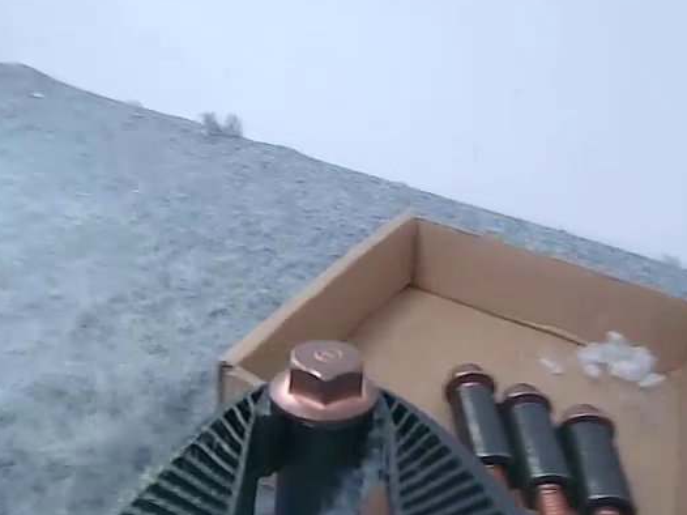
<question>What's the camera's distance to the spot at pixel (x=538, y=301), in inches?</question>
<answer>11</answer>
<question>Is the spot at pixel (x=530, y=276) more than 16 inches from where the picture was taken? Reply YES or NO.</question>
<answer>NO</answer>
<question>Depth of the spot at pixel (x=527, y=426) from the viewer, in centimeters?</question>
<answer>20</answer>
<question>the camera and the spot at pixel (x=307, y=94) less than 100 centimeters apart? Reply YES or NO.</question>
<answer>YES</answer>
